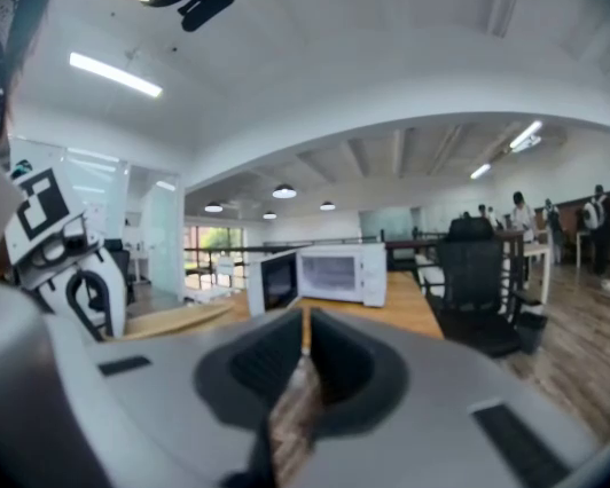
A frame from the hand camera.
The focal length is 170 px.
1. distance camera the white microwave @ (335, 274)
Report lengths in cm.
80.5 cm
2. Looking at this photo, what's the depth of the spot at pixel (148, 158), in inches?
85.6 in
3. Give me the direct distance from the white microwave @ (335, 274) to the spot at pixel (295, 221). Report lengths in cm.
649.4 cm
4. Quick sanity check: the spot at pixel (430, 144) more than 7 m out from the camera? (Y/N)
N
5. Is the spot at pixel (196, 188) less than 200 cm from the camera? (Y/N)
N
